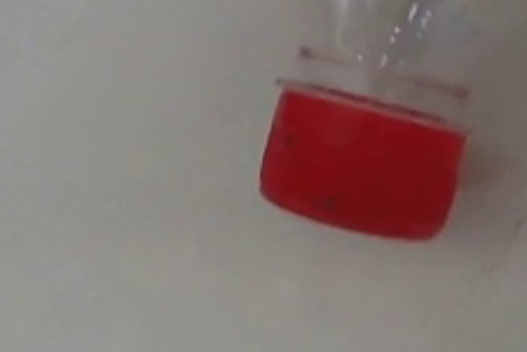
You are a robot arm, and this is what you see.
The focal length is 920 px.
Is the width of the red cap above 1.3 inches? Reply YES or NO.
NO
